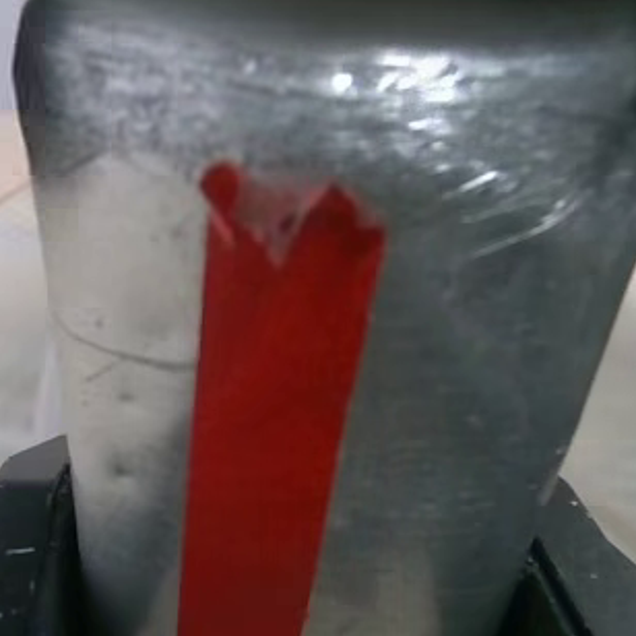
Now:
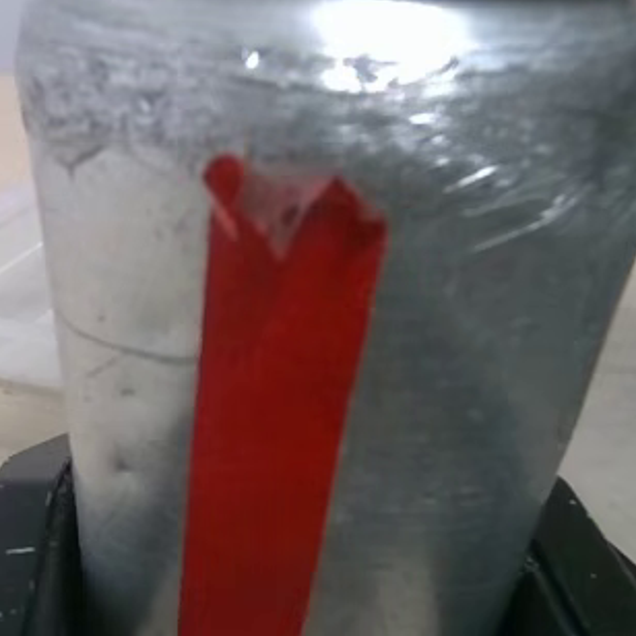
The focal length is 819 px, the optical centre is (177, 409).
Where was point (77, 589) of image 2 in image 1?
on the gripper
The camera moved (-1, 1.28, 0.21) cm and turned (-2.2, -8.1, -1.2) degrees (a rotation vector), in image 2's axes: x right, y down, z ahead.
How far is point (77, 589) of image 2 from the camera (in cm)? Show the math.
Match in image 1: it moves with the camera, so can't triangulate
Depth by eye: about 7.9 cm
